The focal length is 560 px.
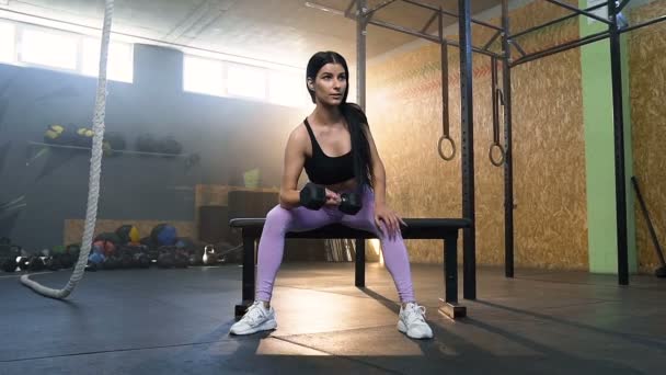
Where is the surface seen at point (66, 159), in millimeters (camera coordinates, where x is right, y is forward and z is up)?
(-3201, 6766, 335)

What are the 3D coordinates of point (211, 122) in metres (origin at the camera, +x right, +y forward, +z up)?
(-1.66, 7.75, 0.90)

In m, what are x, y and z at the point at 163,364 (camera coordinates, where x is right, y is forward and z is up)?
(-0.40, 1.34, -0.42)

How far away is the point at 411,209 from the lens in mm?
6781

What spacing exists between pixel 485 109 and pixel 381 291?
3.27m

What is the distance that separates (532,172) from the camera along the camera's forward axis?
212 inches

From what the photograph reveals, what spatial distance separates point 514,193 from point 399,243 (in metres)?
4.04

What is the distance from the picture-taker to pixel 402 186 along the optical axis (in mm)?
6965

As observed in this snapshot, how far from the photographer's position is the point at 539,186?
531 cm

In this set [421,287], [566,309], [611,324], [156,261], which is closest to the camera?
[611,324]

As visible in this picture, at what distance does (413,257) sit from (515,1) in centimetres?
305

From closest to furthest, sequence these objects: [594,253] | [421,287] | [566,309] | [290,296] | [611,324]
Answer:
1. [611,324]
2. [566,309]
3. [290,296]
4. [421,287]
5. [594,253]

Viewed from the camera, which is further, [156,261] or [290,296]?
[156,261]

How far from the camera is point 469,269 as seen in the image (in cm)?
281

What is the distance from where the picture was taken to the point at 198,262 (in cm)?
612

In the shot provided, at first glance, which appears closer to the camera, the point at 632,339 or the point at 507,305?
the point at 632,339

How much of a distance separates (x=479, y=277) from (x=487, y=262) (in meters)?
1.67

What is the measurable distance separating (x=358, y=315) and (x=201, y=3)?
15.6 feet

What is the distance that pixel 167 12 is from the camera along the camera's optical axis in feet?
20.5

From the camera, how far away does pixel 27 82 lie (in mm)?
6602

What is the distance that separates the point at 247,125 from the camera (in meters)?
8.02

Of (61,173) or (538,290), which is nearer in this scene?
(538,290)

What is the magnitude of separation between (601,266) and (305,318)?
11.5 ft
